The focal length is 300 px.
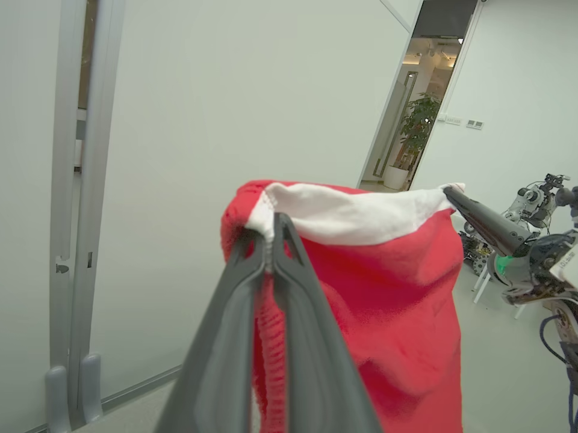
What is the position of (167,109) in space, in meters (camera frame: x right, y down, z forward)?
(-0.226, -0.202, 0.519)

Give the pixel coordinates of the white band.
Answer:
(349, 213)

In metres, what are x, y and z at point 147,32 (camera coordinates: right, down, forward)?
(-0.228, -0.298, 0.434)

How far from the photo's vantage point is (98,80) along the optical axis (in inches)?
16.08

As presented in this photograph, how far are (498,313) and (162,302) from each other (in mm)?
2137

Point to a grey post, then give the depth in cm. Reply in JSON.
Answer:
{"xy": [61, 221], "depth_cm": 46.5}

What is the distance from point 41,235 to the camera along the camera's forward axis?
453 millimetres

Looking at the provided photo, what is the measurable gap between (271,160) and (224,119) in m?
0.198

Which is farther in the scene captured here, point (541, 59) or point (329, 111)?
point (541, 59)

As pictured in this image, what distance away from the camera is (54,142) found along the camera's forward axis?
1.334ft

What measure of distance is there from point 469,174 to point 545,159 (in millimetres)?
651

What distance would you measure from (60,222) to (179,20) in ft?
1.334

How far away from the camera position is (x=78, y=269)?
1.719 feet

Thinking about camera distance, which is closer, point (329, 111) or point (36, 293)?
point (36, 293)

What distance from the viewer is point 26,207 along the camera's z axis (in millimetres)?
419

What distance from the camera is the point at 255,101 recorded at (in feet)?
2.188

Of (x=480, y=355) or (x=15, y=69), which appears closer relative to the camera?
(x=15, y=69)

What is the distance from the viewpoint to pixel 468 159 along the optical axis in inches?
133.59

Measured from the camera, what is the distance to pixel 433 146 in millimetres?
3562
